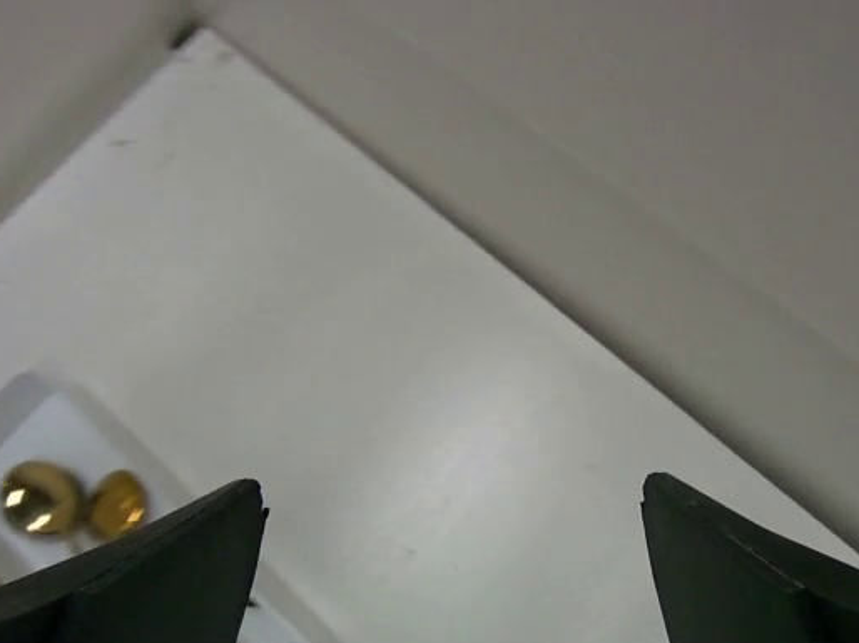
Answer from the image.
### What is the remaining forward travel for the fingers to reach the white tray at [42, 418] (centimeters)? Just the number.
19.5

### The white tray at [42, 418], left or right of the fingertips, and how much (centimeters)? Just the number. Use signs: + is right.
-28.2

